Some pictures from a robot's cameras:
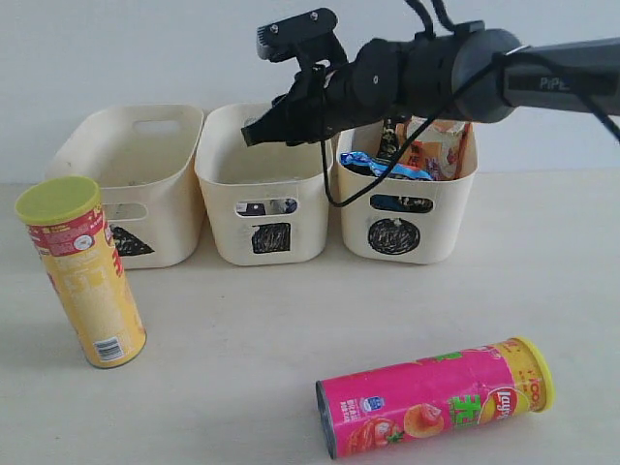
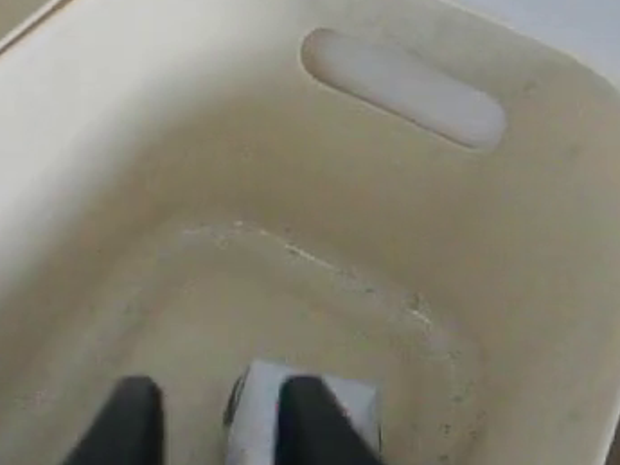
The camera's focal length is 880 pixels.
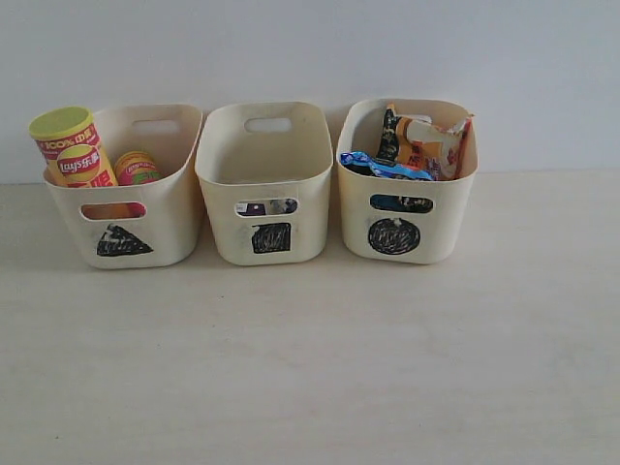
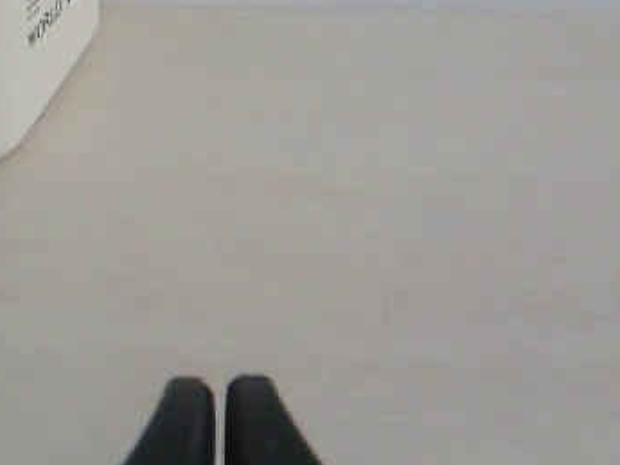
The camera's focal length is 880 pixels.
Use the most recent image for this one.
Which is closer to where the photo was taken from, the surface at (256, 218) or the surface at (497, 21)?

the surface at (256, 218)

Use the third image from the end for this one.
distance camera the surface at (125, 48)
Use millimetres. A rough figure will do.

288 millimeters

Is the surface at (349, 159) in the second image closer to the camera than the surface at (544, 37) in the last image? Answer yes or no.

yes

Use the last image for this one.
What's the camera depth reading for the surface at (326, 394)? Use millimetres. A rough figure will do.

358 millimeters

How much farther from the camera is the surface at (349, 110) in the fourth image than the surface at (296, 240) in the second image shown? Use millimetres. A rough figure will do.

164 millimeters

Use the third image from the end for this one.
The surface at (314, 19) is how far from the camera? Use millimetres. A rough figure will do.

312 millimeters

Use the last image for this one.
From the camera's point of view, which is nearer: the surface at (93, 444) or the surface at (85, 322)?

the surface at (93, 444)

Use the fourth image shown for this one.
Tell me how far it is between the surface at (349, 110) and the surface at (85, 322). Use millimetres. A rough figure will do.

241 millimeters

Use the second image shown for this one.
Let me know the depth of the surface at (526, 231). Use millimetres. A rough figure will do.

307 millimeters

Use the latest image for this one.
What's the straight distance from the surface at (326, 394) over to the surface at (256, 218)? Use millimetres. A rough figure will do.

122 millimeters

